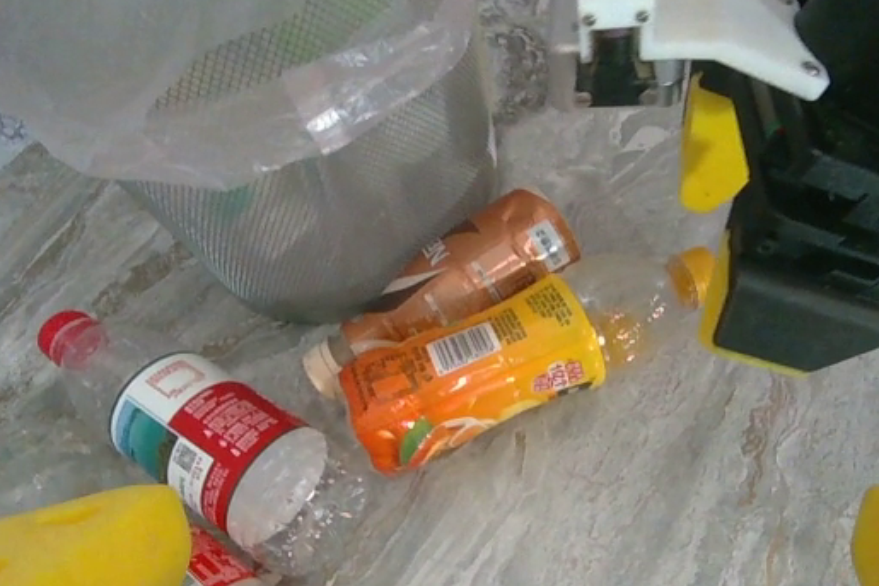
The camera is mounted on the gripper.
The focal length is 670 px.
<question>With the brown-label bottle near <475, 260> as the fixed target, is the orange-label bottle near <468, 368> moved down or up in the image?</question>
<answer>up</answer>
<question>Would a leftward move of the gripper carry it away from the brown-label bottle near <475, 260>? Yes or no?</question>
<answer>no</answer>
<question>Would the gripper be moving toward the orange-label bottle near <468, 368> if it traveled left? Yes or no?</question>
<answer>yes</answer>
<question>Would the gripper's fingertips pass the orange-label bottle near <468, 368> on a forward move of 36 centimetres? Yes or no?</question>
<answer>yes</answer>
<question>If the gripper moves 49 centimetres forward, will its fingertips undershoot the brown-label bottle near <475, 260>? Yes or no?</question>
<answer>no</answer>
